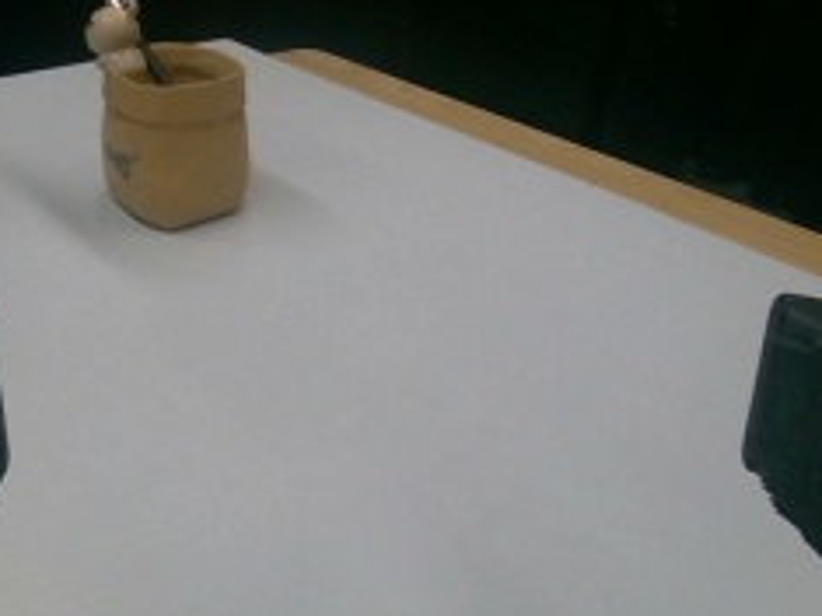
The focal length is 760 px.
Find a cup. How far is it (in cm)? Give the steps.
Pixel: (173, 124)
Edge pixels: (103, 136), (246, 136)
Span in pixels = 246 - 103 = 143 px
Physical span: about 7.4 cm
Distance from the camera = focal length * physical span / span in pixels = 760 * 7.4 / 143 = 39.3 cm
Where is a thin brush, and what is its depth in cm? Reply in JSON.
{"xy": [148, 54], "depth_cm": 40.1}
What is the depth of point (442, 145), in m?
0.517
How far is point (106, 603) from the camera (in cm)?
21.3
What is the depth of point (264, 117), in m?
0.550
